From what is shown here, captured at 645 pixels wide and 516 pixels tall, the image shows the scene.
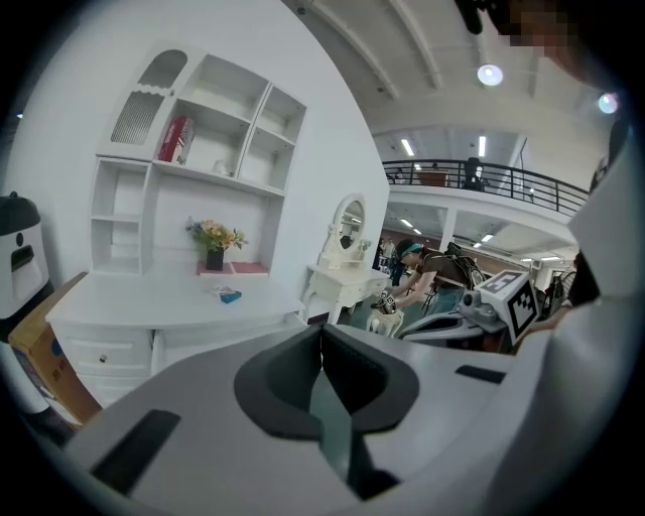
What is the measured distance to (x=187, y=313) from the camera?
0.394m

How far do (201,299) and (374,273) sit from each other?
5.652 feet

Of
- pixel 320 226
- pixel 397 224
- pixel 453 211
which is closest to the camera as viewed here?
pixel 320 226

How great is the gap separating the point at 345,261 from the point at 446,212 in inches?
138.37

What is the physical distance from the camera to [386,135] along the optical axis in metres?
3.678

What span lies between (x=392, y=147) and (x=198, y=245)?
5550 mm

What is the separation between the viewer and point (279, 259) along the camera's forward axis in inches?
49.08

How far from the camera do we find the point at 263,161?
3.039 feet

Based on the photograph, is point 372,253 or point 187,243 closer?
point 187,243

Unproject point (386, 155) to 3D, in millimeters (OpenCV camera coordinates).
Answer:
(2103, -3235, 4219)

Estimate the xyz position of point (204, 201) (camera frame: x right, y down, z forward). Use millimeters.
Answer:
(-709, -324, 752)

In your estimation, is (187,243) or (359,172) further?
(359,172)

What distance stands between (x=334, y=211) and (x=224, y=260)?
112.4cm

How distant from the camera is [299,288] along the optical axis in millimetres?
1497

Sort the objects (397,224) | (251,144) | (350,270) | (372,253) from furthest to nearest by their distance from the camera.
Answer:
(397,224) > (372,253) > (350,270) > (251,144)

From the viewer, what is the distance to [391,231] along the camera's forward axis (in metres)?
5.582

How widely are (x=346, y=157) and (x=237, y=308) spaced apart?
5.508ft

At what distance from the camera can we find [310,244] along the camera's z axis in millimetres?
1446

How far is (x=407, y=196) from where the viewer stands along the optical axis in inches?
155.61

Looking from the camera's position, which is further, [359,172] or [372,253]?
[372,253]

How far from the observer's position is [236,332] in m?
0.554

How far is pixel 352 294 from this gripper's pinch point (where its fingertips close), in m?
1.283

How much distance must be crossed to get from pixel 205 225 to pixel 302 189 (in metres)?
0.832

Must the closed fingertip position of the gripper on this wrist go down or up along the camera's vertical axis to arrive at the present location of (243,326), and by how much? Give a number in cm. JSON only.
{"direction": "down", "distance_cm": 25.4}

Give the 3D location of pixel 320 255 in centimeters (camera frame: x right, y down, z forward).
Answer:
(-1.0, 0.7, 156.6)

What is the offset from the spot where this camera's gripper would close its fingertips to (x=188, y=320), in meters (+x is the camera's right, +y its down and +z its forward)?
(-0.430, 0.157, 0.258)

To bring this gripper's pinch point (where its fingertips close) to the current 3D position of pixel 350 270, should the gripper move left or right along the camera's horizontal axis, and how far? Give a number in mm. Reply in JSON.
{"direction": "right", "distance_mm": 307}
